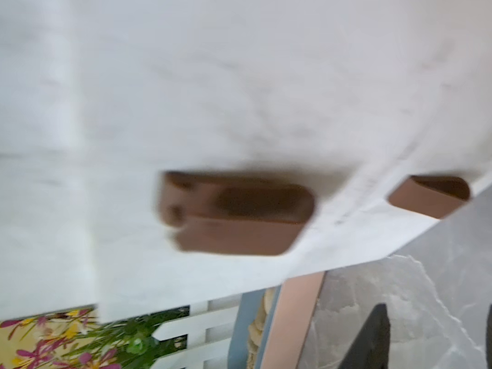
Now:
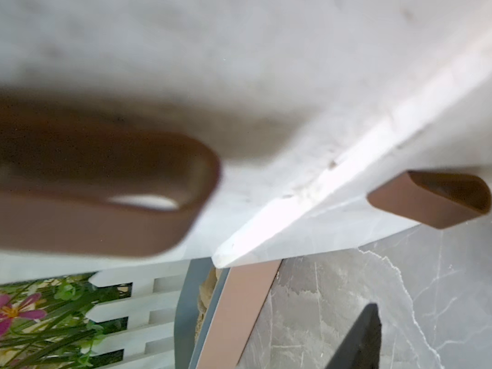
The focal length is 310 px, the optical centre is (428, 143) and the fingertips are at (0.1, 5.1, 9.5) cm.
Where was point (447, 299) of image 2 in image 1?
[459, 273]
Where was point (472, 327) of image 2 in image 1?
[480, 288]
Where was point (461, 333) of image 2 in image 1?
[473, 296]
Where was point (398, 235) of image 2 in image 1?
[417, 237]
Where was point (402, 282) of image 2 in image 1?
[424, 271]
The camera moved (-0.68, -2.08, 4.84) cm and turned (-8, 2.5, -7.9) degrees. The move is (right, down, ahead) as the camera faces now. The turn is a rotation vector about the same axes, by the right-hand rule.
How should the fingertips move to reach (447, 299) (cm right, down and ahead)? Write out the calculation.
Match in image 1: (459, 273)
Lens distortion: small
Corrected for the turn = (459, 273) rotated by (8, -2.5, 7.9) degrees = (430, 226)
Disparity in y = 226 - 299 = -73 px
Pixels from centre = 226 - 143 = 83 px
Depth = (focal length · move down - pixels from centre · move ahead) / disparity = (310 · (-2.08) - 83 · 4.84) / (-73) = (-644.8 - 401.72) / (-73) = -1046.52 / (-73) = 14.3 cm
Right of the camera ≈ 0.8 cm
Down from the camera ≈ 6.8 cm
From the fingertips = (right, down, depth) - fingertips = (0.8, 6.8, 14.3) - (0.1, 5.1, 9.5) = (0.7, 1.7, 4.8) cm
Between the fingers? no
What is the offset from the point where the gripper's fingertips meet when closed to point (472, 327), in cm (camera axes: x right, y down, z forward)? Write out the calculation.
Match in image 1: (480, 288)
Lens distortion: small
Corrected for the turn = (480, 288) rotated by (8, -2.5, 7.9) degrees = (447, 242)
Disparity in y = 242 - 327 = -85 px
Pixels from centre = 242 - 143 = 99 px
Depth = (focal length · move down - pixels from centre · move ahead) / disparity = (310 · (-2.08) - 99 · 4.84) / (-85) = (-644.8 - 479.16) / (-85) = -1123.96 / (-85) = 13.2 cm
Right of the camera ≈ 1.8 cm
Down from the camera ≈ 7.3 cm
From the fingertips = (right, down, depth) - fingertips = (1.8, 7.3, 13.2) - (0.1, 5.1, 9.5) = (1.7, 2.2, 3.7) cm
Between the fingers? no
